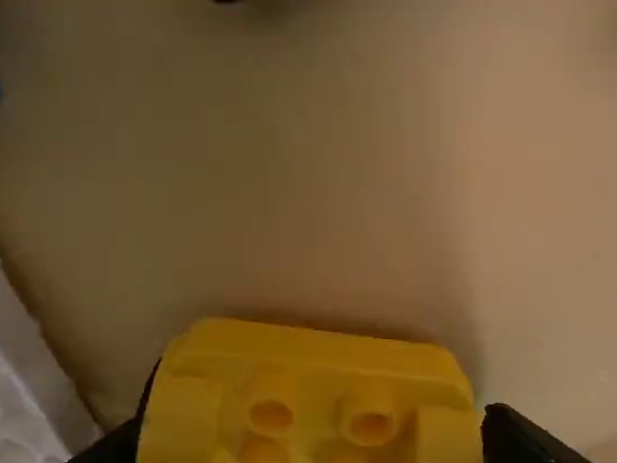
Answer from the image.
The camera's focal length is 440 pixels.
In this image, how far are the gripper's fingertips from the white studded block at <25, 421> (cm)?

6.3 cm

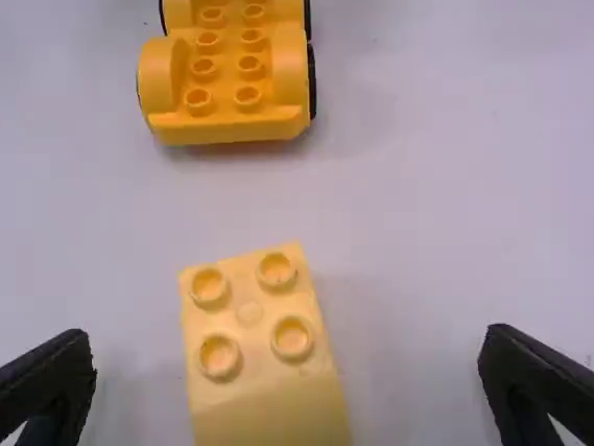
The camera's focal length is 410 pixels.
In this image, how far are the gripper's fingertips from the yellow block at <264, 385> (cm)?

1.2 cm

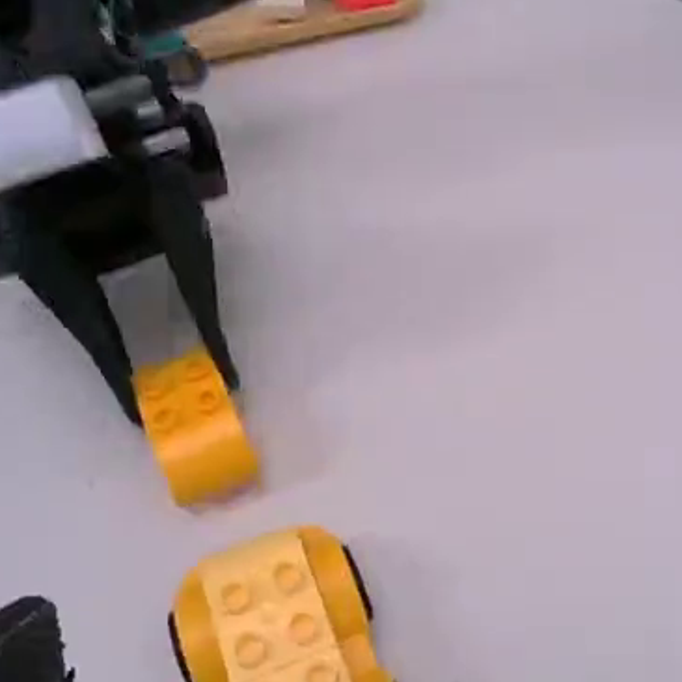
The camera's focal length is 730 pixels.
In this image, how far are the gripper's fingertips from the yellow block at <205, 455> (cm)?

18.2 cm

